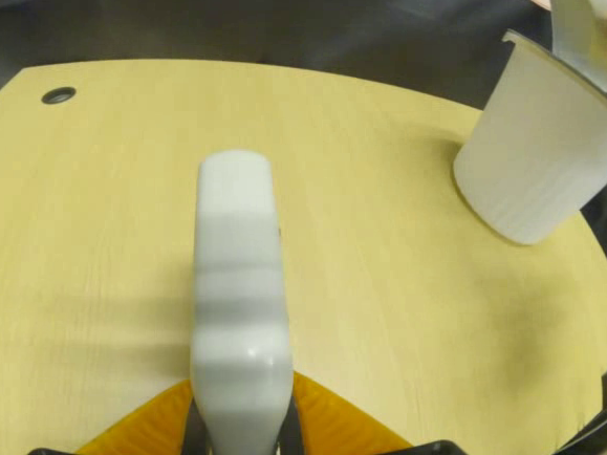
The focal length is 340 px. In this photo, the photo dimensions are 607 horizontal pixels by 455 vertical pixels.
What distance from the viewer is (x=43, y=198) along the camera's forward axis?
0.860 feet

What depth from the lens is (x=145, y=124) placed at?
1.201 ft

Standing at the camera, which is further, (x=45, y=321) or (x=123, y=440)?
(x=45, y=321)

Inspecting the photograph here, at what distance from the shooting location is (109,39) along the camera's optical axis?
0.458 meters

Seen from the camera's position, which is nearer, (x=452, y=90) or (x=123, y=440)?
(x=123, y=440)

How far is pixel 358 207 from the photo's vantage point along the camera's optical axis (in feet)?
1.172

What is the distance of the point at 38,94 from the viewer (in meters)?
0.379

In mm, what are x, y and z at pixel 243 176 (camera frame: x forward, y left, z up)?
(146, 26, 26)

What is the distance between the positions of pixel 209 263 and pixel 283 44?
1.919 feet

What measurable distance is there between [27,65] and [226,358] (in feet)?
2.490

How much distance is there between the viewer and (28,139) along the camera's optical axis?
309 millimetres

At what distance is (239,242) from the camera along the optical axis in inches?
5.00

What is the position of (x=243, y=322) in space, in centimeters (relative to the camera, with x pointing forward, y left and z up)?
(11.0, 2.0, -3.7)

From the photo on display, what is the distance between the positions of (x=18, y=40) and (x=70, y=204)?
1.750 ft

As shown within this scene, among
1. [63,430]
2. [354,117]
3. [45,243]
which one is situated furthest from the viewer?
[354,117]

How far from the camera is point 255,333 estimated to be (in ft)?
0.357

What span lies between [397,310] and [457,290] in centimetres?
8.6

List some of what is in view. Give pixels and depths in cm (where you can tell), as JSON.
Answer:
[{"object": "white ribbed garbage bin", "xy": [538, 157]}, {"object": "small broom", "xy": [240, 284], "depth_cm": 11.8}, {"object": "bare wooden tabletop", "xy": [40, 263], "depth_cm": 22.2}, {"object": "tilted dustpan", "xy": [580, 17]}]
